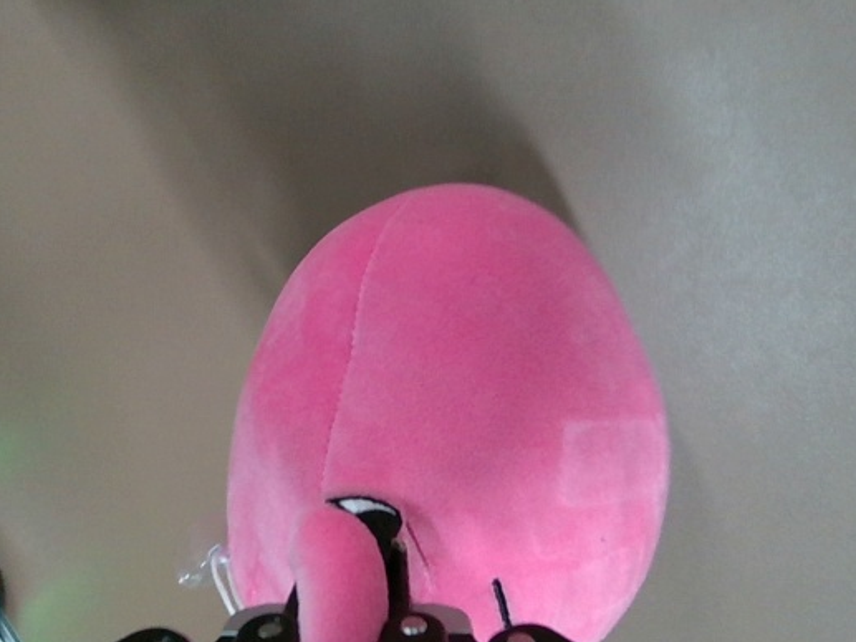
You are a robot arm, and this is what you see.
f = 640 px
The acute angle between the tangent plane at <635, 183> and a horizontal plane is 0 degrees.
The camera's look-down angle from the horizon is 68 degrees.
